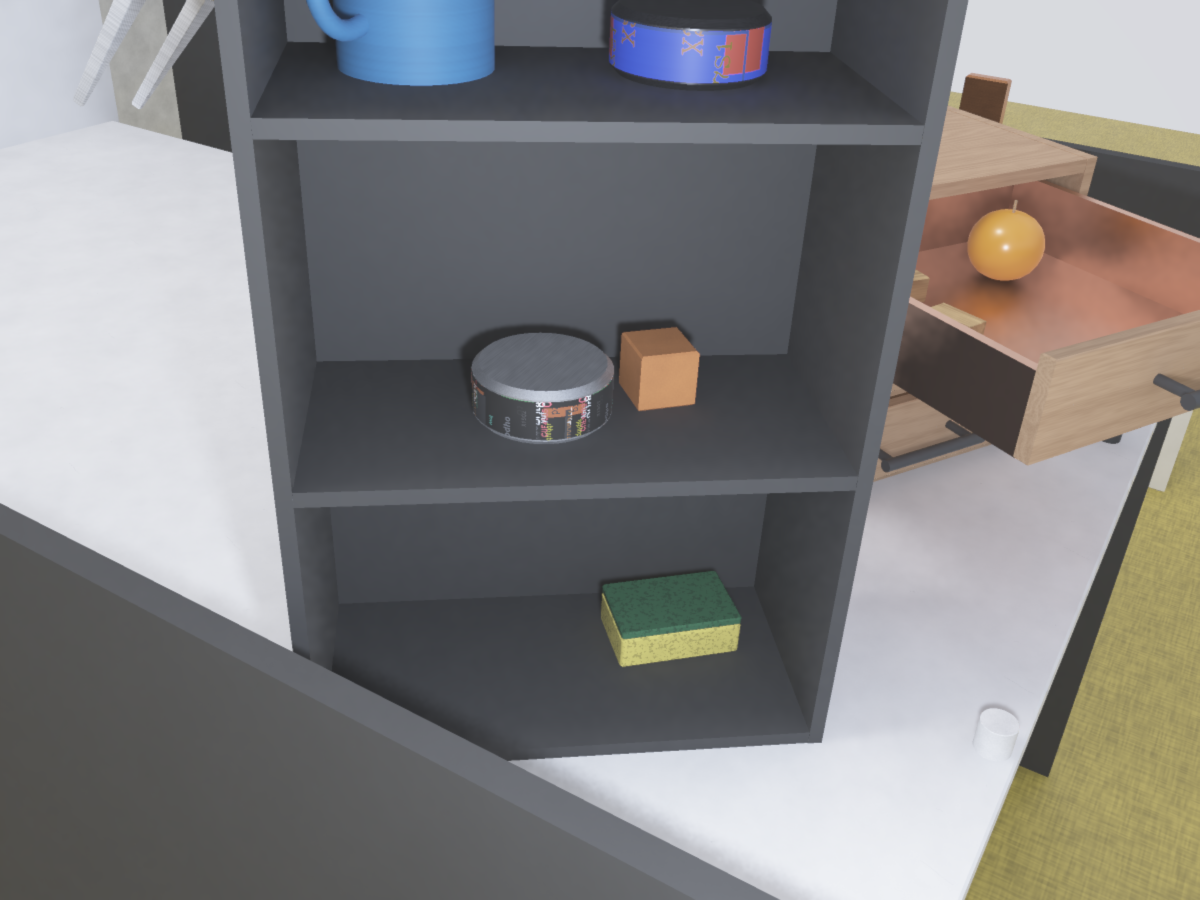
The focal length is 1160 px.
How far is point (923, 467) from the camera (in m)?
1.08
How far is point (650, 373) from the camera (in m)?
0.70
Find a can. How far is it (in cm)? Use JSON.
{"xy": [542, 388], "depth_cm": 66.0}
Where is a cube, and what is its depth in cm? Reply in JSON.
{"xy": [658, 368], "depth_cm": 70.1}
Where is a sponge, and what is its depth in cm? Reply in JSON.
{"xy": [669, 618], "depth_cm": 80.8}
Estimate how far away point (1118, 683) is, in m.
1.85
